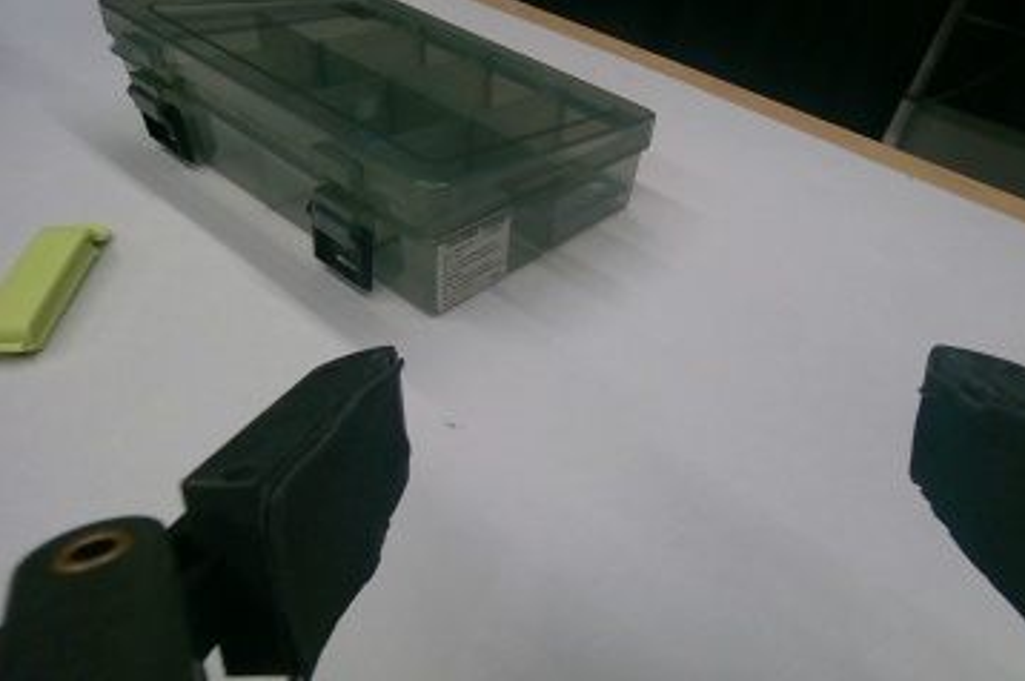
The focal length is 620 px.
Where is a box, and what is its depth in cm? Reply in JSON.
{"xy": [307, 118], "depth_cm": 20.5}
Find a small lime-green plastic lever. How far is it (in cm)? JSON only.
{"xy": [41, 284], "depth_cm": 18.6}
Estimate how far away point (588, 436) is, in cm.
19.2
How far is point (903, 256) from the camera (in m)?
0.314
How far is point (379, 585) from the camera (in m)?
0.148
